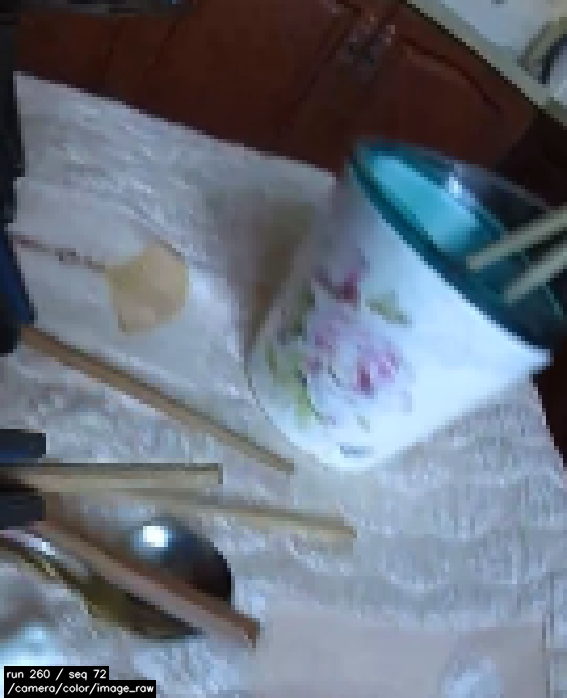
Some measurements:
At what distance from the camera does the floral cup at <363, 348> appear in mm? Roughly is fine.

about 218 mm

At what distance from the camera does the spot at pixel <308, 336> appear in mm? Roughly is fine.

about 235 mm

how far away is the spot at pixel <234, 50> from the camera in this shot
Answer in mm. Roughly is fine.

about 1138 mm

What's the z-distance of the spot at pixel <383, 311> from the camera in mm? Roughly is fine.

about 207 mm

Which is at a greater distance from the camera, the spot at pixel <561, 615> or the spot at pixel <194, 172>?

the spot at pixel <194, 172>

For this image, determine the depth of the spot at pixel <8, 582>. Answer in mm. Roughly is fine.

about 145 mm

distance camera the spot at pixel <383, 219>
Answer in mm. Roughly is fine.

about 198 mm

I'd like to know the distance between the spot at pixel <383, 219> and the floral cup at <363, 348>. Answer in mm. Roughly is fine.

about 50 mm

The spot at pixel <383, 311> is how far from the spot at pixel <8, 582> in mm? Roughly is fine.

about 156 mm

